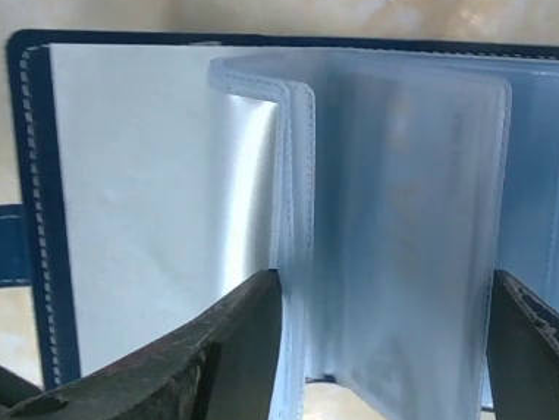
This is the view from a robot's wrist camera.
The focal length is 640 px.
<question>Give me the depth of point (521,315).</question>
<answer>4.2 inches</answer>
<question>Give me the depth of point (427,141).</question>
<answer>5.3 inches</answer>
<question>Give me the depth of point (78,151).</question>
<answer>6.1 inches</answer>
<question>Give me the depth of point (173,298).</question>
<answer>6.5 inches</answer>
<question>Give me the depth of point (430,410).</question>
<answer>5.7 inches</answer>
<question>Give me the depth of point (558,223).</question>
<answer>6.0 inches</answer>
